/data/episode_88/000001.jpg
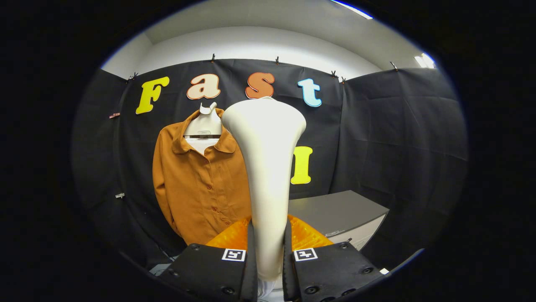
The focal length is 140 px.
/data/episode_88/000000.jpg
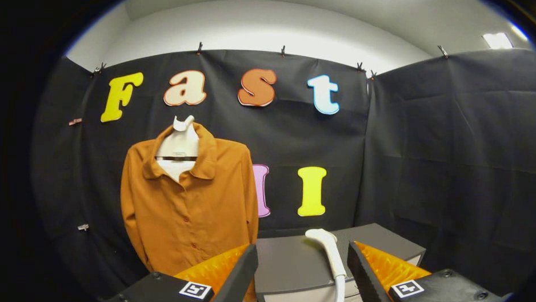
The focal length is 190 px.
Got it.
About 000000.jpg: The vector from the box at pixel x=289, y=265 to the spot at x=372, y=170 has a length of 88 cm.
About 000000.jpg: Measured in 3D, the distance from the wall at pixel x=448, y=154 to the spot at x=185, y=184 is 103 cm.
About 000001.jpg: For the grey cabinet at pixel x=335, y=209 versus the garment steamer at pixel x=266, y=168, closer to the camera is the garment steamer.
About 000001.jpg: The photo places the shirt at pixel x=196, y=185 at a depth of 42 cm.
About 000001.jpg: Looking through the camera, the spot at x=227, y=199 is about 44 cm away.
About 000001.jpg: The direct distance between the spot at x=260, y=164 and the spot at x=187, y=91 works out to 96 cm.
